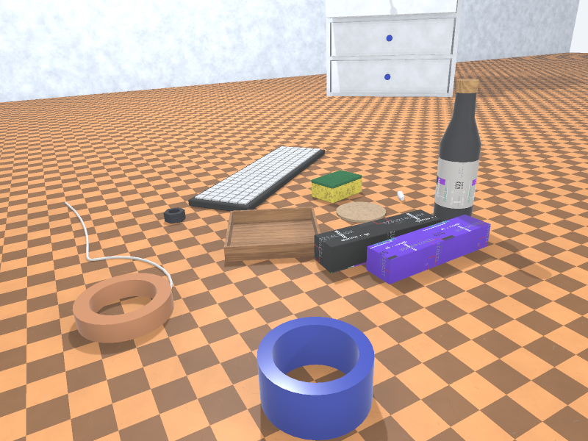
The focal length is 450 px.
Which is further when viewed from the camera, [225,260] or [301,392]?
[225,260]

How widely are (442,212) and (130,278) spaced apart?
478mm

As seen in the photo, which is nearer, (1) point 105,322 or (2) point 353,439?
(2) point 353,439

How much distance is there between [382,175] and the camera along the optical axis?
1001 millimetres

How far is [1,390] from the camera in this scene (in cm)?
42.5

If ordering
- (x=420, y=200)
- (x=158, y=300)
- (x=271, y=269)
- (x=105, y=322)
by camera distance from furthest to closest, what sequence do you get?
(x=420, y=200) → (x=271, y=269) → (x=158, y=300) → (x=105, y=322)

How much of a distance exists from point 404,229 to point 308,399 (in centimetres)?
35.2

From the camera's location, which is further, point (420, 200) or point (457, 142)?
point (420, 200)

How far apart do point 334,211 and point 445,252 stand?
0.25 metres

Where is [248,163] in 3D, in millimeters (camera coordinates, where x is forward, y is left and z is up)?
(1126, 116, 144)

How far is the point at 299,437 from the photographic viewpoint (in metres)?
0.36

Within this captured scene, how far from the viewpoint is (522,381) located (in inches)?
16.31

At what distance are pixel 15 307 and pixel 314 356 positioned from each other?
1.265 ft

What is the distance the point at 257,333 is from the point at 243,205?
1.188 ft

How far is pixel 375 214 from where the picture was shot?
78.4cm

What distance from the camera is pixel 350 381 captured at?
35.6 centimetres

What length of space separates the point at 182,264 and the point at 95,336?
181mm

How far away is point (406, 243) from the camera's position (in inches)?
23.66

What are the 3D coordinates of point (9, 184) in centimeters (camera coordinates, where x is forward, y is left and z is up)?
(103.2, 65.9, 8.4)

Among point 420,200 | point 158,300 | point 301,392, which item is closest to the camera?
point 301,392

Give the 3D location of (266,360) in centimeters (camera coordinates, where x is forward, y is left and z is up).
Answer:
(38.1, 2.4, -12.0)

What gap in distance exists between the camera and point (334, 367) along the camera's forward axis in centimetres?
43.8

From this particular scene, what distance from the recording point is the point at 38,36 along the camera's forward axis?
2.37m
